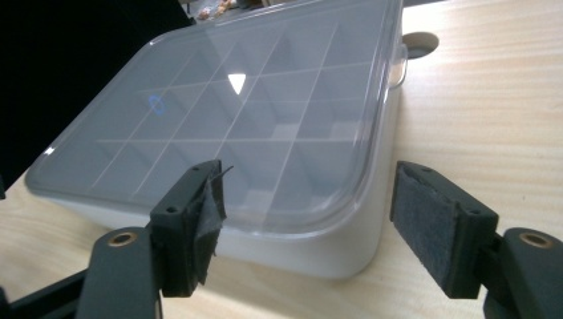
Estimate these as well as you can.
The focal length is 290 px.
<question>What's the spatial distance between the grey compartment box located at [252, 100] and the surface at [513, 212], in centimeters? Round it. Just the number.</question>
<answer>20</answer>
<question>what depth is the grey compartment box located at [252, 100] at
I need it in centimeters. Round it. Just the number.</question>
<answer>25</answer>
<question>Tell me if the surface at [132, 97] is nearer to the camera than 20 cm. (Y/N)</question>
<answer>N</answer>
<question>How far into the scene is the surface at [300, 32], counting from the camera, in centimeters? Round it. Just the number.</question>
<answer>28</answer>
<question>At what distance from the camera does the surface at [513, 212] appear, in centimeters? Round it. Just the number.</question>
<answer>18</answer>
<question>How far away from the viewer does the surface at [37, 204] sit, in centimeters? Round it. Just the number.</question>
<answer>38</answer>
